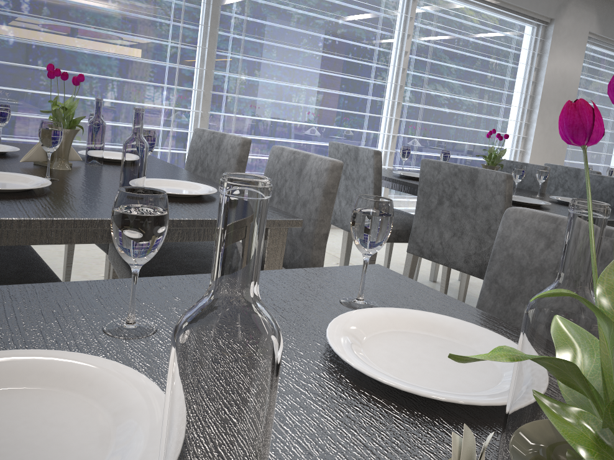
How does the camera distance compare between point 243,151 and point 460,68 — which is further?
point 460,68

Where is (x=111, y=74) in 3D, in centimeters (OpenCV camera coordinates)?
(-122, -97, 336)

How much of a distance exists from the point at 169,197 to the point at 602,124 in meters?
1.12

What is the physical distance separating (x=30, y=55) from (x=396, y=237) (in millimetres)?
2355

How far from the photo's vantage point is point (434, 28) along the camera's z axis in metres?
4.57

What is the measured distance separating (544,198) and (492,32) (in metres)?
3.26

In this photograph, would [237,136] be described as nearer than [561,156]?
Yes

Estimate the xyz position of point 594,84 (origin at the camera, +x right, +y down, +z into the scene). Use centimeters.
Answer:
(331, -167, 622)

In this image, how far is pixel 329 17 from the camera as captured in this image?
4.10 meters

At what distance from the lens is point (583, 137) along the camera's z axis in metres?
0.25

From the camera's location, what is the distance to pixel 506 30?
5211 millimetres

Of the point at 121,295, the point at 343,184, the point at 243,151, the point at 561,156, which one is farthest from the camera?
the point at 561,156

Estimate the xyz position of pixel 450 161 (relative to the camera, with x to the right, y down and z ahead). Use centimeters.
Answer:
(137, -66, 521)

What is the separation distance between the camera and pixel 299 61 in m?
4.06

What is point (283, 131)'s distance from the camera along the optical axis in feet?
13.5

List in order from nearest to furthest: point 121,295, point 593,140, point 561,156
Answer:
1. point 593,140
2. point 121,295
3. point 561,156

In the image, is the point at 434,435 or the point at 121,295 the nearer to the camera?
the point at 434,435

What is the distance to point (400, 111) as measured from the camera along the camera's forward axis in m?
4.62

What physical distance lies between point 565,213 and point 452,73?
331 cm

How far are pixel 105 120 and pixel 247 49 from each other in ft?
3.60

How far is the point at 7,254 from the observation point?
4.17 ft

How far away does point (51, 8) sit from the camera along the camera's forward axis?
3.09 meters

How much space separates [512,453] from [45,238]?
36.9 inches
